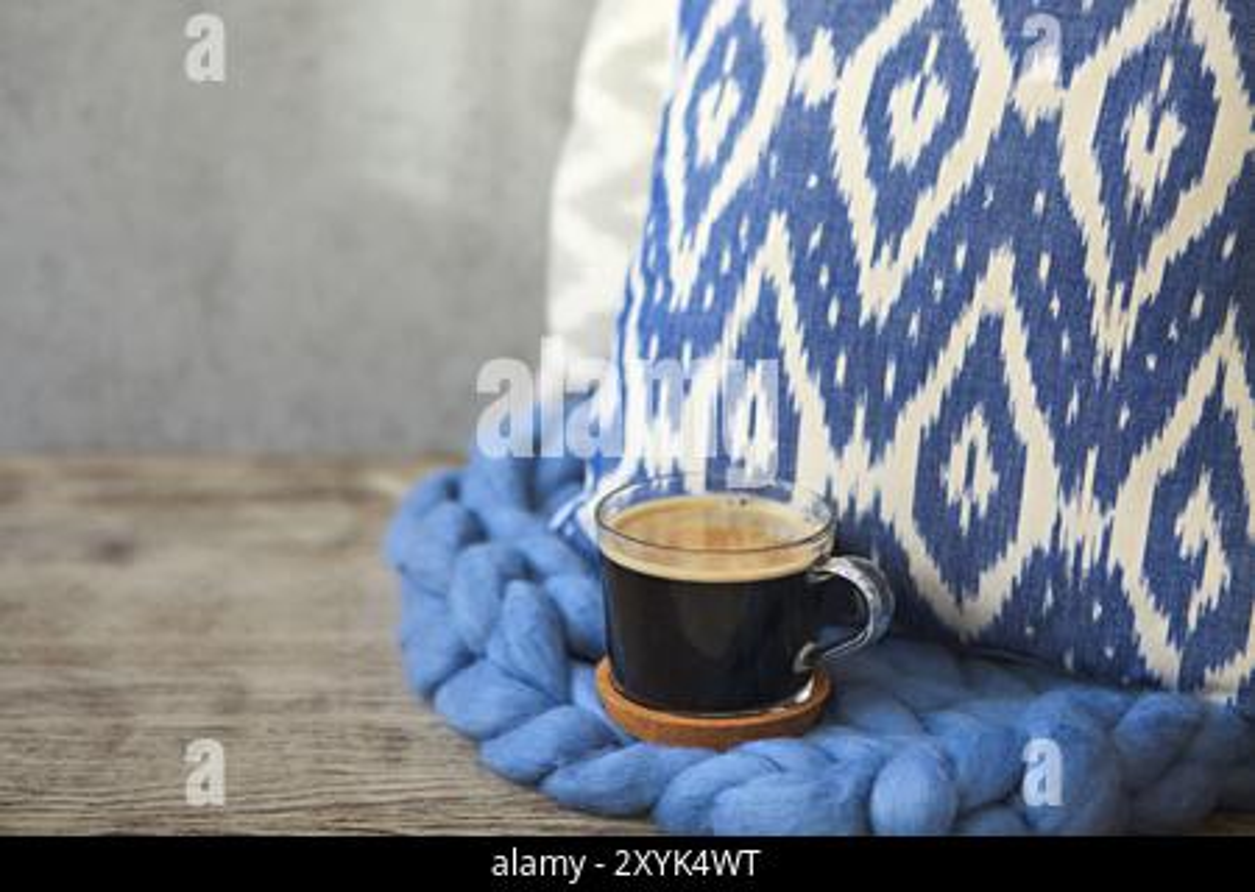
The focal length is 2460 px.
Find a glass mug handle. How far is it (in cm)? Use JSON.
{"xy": [868, 597], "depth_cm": 92.8}
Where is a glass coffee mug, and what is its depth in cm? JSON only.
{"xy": [726, 592], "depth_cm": 90.6}
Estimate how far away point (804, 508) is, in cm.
95.3
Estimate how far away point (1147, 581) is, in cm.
93.4
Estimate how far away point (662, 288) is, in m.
1.007
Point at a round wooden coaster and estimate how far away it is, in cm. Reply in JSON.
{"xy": [709, 726], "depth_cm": 91.9}
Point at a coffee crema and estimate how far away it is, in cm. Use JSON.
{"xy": [715, 539], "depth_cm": 95.8}
